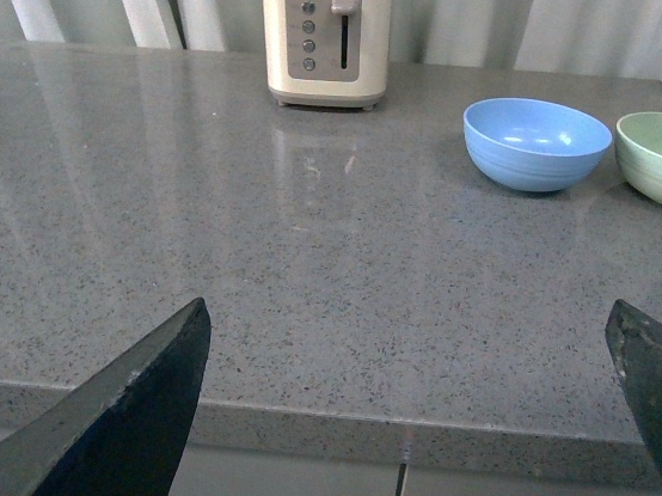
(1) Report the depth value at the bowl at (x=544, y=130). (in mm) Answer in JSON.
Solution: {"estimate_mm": 486}
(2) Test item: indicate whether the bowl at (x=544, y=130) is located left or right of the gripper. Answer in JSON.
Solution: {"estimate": "right"}
